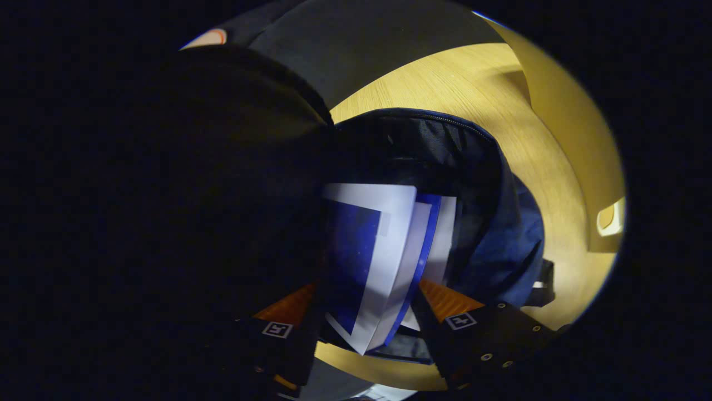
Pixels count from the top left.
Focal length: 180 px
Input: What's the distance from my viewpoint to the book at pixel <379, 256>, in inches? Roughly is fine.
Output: Looks like 4 inches.
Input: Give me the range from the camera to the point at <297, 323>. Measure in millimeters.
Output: Roughly 66 millimeters.
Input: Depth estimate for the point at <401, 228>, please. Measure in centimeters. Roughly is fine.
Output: Around 9 centimeters.
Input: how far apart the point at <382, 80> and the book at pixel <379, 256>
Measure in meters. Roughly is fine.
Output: Just about 0.44 meters.
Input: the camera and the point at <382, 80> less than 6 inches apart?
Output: nope
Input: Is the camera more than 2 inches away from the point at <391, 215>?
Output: yep
